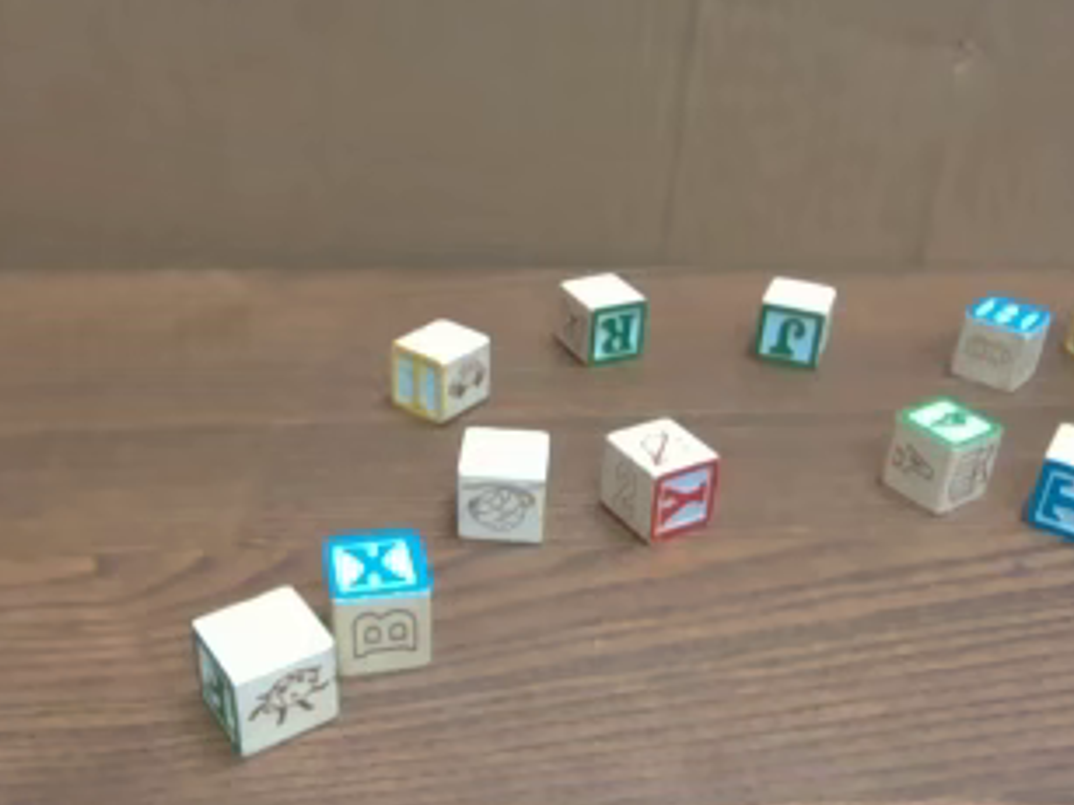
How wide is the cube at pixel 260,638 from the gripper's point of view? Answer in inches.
Around 1.5 inches
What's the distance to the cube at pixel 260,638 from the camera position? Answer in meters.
Around 0.315 meters
